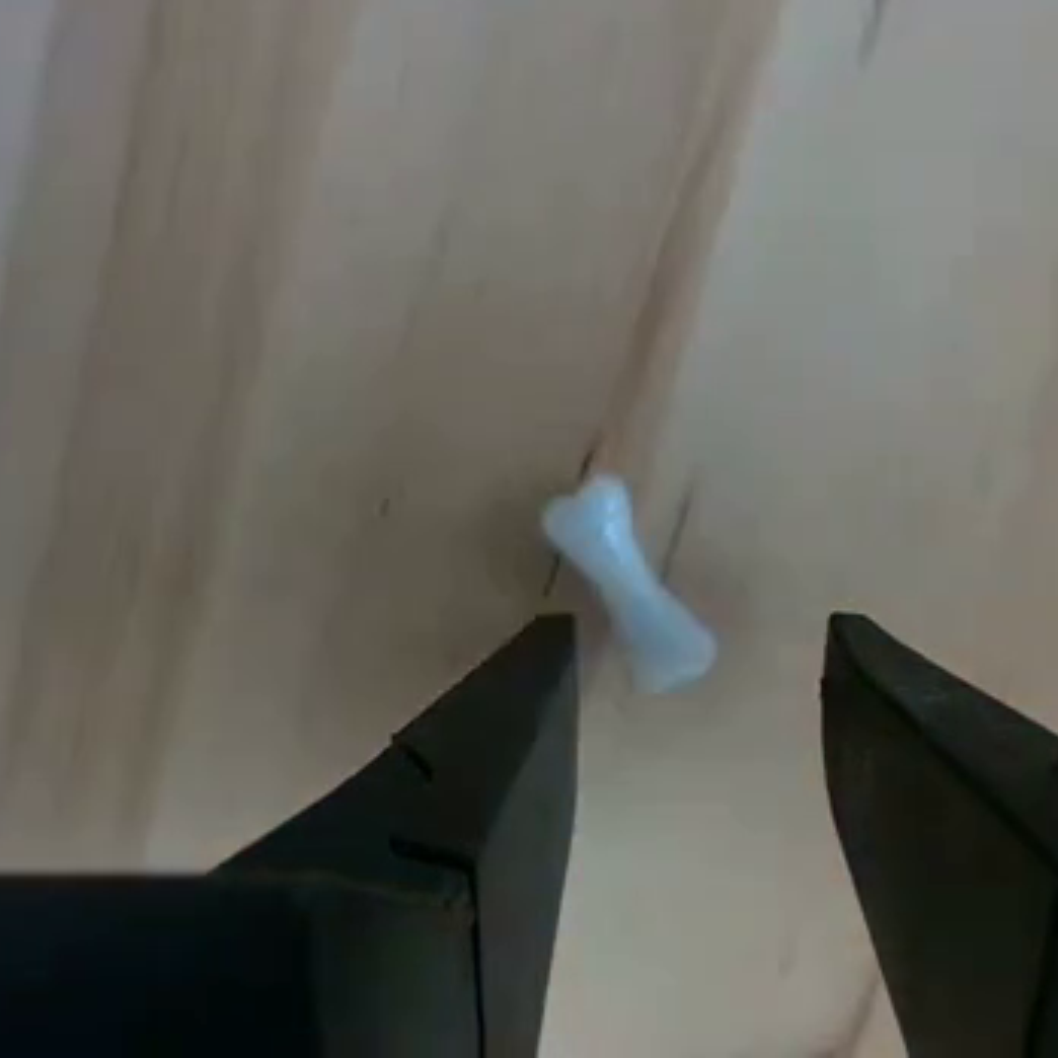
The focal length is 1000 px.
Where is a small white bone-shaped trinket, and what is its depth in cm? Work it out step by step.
Position in the image: (627, 585)
Endpoints: (573, 490), (692, 684)
Apparent size = √((692 - 573)² + (684 - 490)²) = 228 px
True size ≈ 2.7 cm
Distance from the camera = focal length × true size / apparent size = 1000 × 2.7 / 228 = 11.8 cm
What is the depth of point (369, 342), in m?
0.11
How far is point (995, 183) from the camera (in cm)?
11.5
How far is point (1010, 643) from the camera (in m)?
0.12
